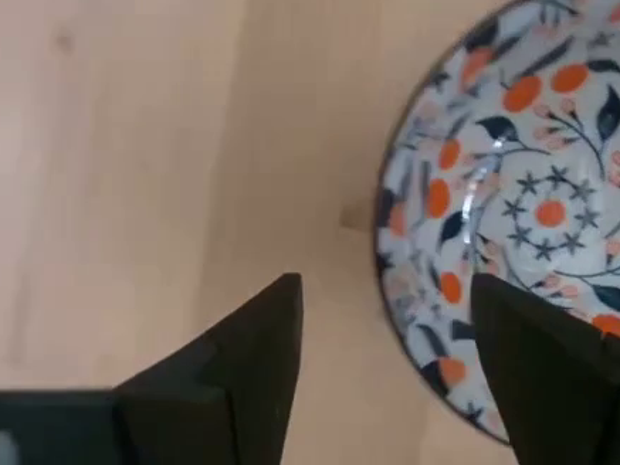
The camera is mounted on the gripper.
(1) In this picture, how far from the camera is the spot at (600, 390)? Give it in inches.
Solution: Approximately 2.3 inches
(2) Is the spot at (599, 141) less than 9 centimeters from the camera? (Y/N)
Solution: N
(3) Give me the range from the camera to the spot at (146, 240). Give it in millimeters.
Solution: Approximately 180 millimeters
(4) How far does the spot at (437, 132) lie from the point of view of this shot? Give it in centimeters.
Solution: Approximately 12.9 centimeters
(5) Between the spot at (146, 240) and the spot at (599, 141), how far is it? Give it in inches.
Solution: Approximately 6.5 inches
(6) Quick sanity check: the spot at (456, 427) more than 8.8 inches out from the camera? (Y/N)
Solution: N
